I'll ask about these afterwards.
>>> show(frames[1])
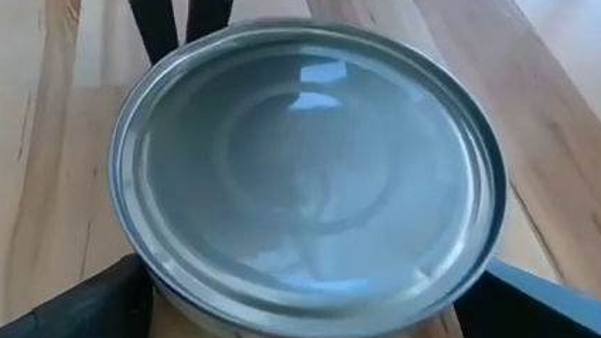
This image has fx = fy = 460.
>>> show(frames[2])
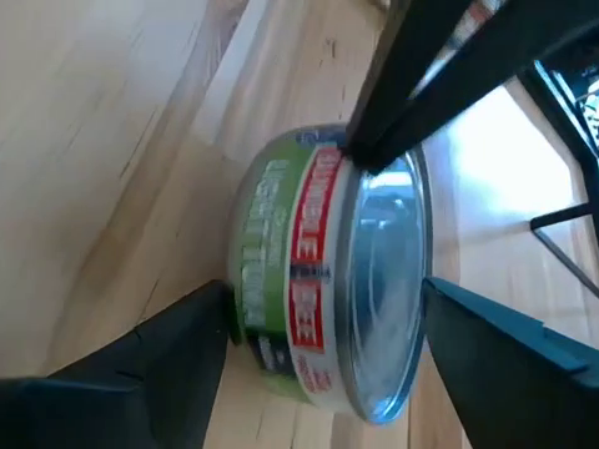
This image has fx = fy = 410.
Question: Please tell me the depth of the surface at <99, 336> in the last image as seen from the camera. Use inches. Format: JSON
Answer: {"value_in": 4.0}

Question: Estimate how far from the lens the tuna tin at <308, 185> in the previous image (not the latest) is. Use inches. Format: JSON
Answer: {"value_in": 3.5}

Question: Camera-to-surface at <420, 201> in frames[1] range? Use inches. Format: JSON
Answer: {"value_in": 3.4}

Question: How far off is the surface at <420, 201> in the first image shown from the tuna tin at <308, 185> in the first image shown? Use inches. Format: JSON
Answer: {"value_in": 0.8}

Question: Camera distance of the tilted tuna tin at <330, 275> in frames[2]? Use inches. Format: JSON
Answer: {"value_in": 3.3}

